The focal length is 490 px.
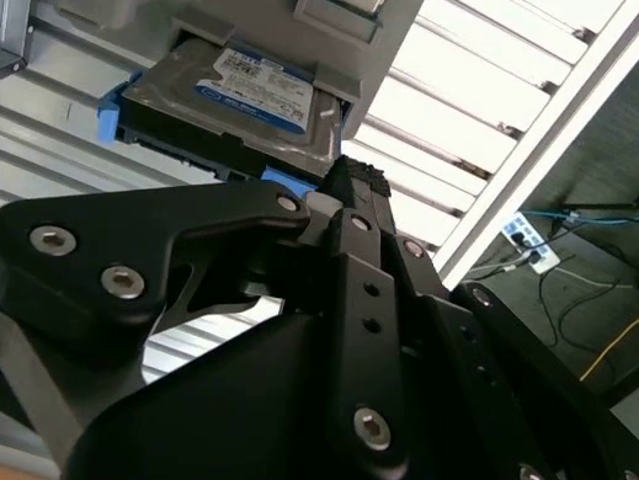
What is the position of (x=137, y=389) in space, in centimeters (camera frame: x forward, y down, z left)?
(7.1, 2.1, 2.6)

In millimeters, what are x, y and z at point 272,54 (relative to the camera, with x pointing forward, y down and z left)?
(332, -128, 32)

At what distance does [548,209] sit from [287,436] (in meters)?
1.436

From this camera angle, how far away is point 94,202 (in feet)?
0.276

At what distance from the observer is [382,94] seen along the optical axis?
355 mm

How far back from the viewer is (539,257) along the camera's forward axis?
1.425m

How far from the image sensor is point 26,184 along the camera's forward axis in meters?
0.414

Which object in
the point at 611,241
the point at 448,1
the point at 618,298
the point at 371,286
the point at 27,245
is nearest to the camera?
the point at 27,245

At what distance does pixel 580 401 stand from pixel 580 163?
4.448 ft

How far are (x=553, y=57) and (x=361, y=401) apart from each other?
0.344 m

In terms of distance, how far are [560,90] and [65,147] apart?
1.262ft

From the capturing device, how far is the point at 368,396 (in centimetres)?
6.9

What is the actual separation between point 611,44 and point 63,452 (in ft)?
1.268

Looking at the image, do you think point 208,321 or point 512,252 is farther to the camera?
point 512,252

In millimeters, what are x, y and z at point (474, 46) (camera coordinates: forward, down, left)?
(333, -135, -108)

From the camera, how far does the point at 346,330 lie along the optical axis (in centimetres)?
8.0

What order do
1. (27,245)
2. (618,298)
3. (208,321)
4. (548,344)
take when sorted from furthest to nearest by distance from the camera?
1. (548,344)
2. (618,298)
3. (208,321)
4. (27,245)

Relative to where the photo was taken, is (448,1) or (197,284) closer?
(197,284)

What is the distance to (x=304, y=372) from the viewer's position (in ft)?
0.257

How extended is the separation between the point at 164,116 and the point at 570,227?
1339 millimetres

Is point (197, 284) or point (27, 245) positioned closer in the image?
point (27, 245)

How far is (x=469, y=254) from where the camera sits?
1.416 feet

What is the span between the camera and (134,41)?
0.336m
